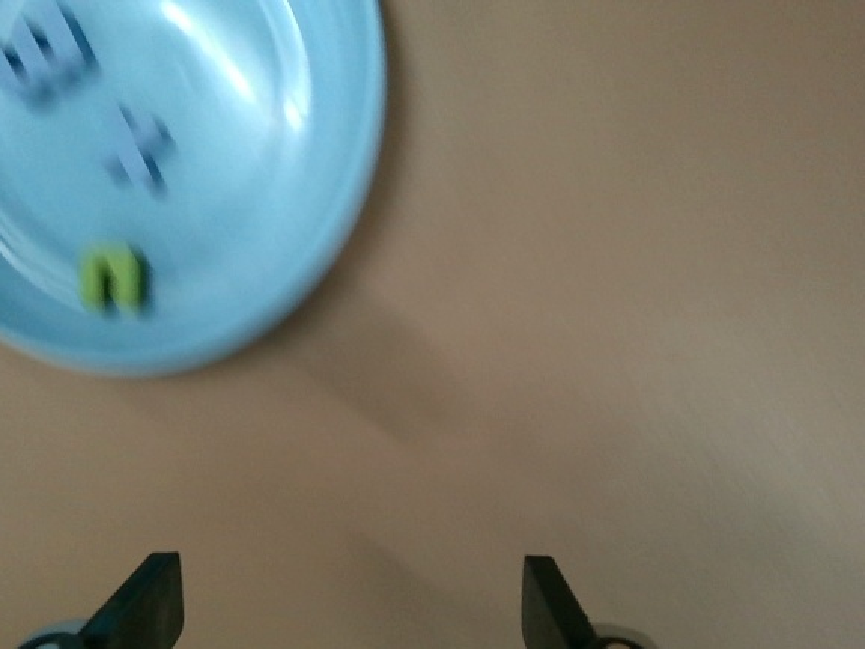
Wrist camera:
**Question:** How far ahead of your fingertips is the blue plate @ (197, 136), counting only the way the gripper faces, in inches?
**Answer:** 2 inches

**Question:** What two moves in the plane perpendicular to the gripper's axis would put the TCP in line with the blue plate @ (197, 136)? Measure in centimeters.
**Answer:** Left 6 centimeters, up 14 centimeters

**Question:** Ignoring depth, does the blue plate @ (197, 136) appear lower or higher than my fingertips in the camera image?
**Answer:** Higher

